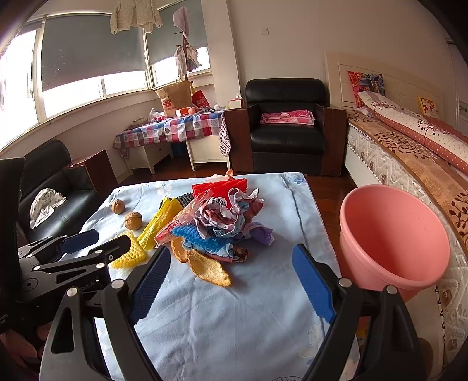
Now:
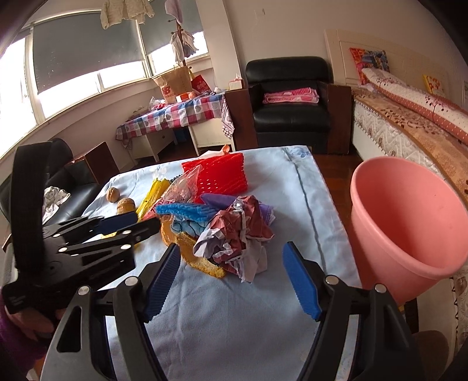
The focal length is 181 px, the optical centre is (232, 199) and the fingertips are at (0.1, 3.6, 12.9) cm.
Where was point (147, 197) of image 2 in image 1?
[158, 213]
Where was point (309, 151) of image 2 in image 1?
[304, 178]
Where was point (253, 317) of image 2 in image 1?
[257, 321]
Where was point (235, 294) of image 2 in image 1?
[241, 302]
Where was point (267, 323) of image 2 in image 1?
[270, 327]
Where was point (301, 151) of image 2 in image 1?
[297, 178]
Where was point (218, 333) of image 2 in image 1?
[227, 335]
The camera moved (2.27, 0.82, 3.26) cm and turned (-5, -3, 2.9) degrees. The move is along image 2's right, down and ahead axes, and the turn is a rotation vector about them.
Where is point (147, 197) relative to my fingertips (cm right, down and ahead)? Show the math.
Match in image 1: (158, 213)
Lens distortion: too large to triangulate
Depth by eye ≈ 24.8 cm
Right of the camera ≈ -12.7 cm
Down from the camera ≈ -0.3 cm
Offset = (right, down, depth) - fingertips = (-12.7, -0.3, 24.8) - (0.1, 3.6, 12.9) = (-12.8, -3.9, 11.9) cm
Would the fingertips close on that exact spot? no
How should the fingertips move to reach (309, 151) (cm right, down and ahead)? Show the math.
Match in image 1: (304, 178)
Lens distortion: small
Corrected for the turn = (304, 178) rotated by (5, 3, -2.9) degrees = (315, 157)
Disparity in x = 315 - 309 = 6 px, too small to triangulate
Depth by eye ≈ 31.4 cm
Right of the camera ≈ 14.6 cm
Down from the camera ≈ -9.0 cm
Offset = (right, down, depth) - fingertips = (14.6, -9.0, 31.4) - (0.1, 3.6, 12.9) = (14.5, -12.6, 18.5) cm
Would the fingertips close on that exact spot? no
